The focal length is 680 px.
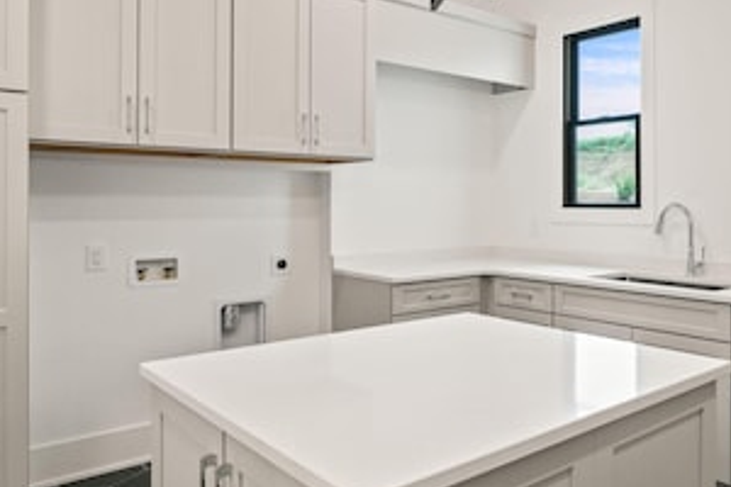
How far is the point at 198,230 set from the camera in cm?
367

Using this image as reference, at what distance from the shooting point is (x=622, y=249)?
381 centimetres

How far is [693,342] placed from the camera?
2.83 m

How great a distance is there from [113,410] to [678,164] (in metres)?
3.11

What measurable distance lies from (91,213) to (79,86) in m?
0.71

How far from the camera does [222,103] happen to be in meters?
3.18

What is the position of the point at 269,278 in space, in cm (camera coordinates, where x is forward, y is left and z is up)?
(389, 48, -18)

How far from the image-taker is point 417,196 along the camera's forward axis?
4428 mm

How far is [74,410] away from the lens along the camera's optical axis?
135 inches

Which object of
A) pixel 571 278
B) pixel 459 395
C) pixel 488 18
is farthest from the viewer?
pixel 488 18

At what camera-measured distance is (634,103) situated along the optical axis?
3793 millimetres

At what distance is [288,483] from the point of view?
1194 mm

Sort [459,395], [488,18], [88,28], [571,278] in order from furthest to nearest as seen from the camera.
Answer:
[488,18] > [571,278] > [88,28] > [459,395]

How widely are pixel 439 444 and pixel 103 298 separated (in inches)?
104

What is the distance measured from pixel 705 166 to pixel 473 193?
171cm

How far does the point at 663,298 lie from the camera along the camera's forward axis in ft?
9.65

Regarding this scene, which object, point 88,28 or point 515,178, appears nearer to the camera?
point 88,28

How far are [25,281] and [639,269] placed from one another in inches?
116

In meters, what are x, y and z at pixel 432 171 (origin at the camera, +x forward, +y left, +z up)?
(4.48, -0.47, 0.49)

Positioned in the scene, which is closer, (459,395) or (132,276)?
(459,395)

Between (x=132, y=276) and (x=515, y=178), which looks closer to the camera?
(x=132, y=276)

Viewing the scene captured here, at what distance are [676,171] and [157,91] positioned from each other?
2.62 meters

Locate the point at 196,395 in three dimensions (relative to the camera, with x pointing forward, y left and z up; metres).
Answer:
(1.50, 0.33, -0.30)
